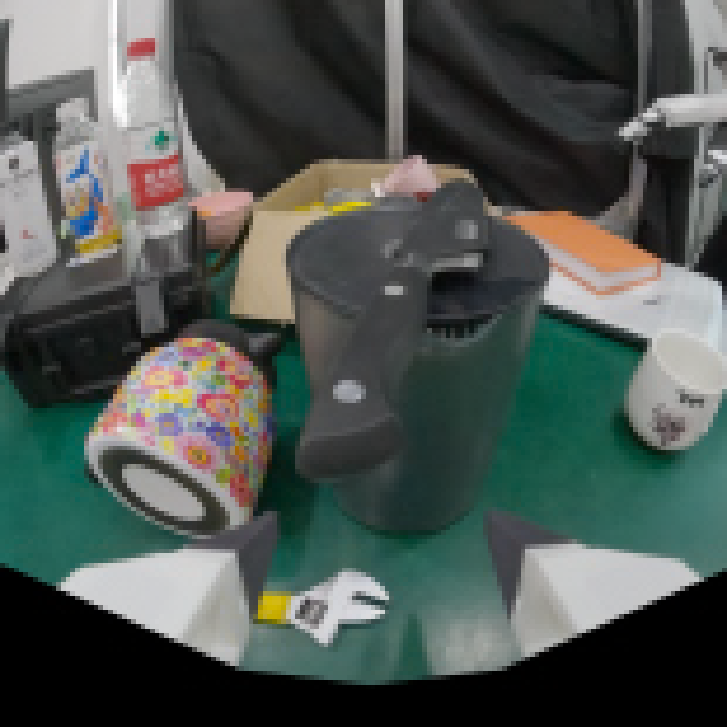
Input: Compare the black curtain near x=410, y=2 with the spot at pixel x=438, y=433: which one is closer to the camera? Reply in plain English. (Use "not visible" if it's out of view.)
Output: The black curtain near x=410, y=2 and the spot at pixel x=438, y=433 differ in depth, and the closer of them is the spot at pixel x=438, y=433.
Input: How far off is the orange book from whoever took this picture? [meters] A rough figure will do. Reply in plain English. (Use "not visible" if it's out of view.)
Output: The scene depth at the orange book is 0.51 m.
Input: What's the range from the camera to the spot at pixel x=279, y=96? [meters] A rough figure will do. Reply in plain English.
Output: The spot at pixel x=279, y=96 lies at roughly 0.69 m from the camera.
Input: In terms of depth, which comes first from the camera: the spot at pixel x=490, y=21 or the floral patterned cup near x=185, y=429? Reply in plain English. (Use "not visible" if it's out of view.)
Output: Of the floral patterned cup near x=185, y=429 and the spot at pixel x=490, y=21, the one nearer the lens is the floral patterned cup near x=185, y=429.
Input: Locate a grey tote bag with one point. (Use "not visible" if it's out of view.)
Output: not visible
